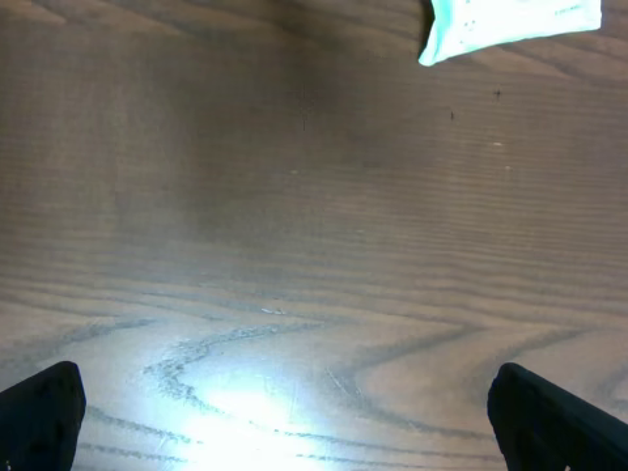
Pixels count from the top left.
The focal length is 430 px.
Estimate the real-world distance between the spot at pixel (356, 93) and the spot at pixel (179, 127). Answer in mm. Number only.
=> 119
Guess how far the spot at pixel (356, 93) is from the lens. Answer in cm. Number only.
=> 28.8
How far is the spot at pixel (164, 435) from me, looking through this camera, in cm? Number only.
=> 26.2
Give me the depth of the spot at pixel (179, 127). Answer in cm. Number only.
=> 26.5
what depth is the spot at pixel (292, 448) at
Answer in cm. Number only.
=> 27.8
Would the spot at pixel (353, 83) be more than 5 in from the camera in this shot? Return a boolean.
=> true
